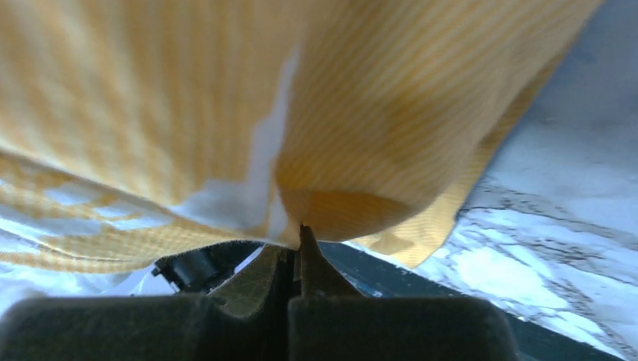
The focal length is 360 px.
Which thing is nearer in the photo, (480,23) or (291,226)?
(480,23)

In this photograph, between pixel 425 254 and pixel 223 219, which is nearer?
pixel 223 219

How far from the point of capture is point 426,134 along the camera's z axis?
0.357ft

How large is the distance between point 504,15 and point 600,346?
166 millimetres

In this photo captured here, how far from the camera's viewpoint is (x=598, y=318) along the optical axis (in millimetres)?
155

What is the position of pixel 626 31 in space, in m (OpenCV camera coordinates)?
(0.075, -0.036, 0.088)

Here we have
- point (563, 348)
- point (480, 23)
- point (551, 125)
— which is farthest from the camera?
point (563, 348)

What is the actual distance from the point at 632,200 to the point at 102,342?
14.4 cm

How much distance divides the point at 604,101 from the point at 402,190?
0.062m

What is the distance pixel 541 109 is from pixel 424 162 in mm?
41

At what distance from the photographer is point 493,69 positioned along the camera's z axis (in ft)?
0.313

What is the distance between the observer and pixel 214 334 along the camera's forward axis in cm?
3.7

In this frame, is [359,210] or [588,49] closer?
[588,49]

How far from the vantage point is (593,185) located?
0.119 meters

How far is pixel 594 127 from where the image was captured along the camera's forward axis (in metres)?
0.107

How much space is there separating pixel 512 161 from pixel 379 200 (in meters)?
0.053

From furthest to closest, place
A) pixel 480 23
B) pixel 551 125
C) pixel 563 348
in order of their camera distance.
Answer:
pixel 563 348
pixel 551 125
pixel 480 23

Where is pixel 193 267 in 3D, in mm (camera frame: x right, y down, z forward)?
(-171, 117, 475)

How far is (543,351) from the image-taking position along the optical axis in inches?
7.90

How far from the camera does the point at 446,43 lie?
8.9 centimetres

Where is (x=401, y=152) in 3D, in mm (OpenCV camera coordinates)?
(26, -9, 115)

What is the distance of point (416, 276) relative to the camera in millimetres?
259
